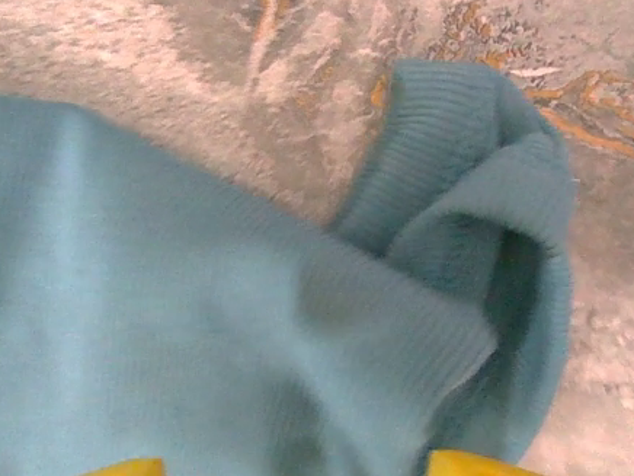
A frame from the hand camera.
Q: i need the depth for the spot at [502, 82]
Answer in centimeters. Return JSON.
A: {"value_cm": 13.3}
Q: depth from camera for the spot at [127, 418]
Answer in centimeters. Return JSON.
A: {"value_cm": 14.0}
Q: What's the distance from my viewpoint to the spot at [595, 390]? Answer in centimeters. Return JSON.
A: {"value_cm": 13.5}
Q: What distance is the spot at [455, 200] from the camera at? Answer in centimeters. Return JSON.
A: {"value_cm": 12.3}
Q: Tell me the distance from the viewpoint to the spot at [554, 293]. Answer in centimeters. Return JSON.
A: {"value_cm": 12.4}
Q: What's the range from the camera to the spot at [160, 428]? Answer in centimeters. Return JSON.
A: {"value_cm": 13.9}
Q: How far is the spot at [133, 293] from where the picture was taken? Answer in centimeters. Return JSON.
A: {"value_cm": 13.8}
